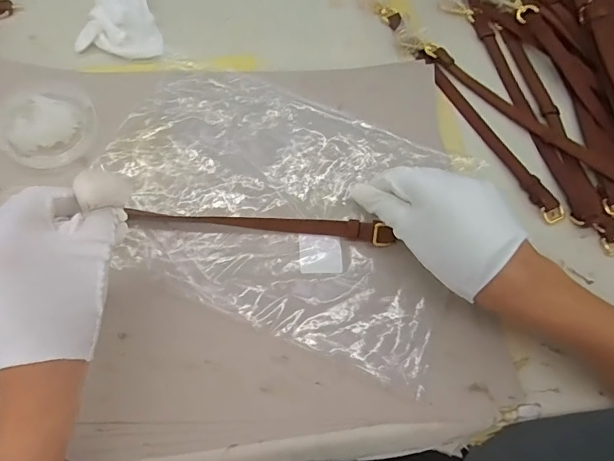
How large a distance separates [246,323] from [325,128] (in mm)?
227

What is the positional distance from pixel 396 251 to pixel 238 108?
22.8 centimetres

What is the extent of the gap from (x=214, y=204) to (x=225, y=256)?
0.056 m

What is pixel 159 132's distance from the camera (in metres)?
0.450

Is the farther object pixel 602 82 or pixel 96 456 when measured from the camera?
pixel 602 82

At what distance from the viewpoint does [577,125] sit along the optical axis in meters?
0.507

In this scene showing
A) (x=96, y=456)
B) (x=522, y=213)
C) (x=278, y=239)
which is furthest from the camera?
(x=522, y=213)

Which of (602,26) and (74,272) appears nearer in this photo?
(74,272)

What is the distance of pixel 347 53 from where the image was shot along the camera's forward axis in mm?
517

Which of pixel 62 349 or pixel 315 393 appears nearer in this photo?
pixel 62 349

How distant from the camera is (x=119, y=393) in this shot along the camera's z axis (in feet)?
1.117

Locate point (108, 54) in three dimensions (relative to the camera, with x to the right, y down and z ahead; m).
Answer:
(-0.229, -0.202, 0.479)

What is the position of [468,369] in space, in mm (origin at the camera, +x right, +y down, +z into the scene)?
(139, 121, 380)

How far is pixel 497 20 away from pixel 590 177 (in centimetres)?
22.7

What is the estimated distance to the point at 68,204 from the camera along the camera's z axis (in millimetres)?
297

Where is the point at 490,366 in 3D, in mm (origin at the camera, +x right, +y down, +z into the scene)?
(158, 119, 383)

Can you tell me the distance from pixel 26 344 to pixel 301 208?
264 millimetres

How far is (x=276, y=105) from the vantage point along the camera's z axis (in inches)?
18.45

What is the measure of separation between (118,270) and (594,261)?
0.456m

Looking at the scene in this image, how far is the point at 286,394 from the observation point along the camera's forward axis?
35.4cm

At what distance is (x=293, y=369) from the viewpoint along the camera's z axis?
0.363 meters

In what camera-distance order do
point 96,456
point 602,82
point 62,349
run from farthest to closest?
point 602,82, point 96,456, point 62,349

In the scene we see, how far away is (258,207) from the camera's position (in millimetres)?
423
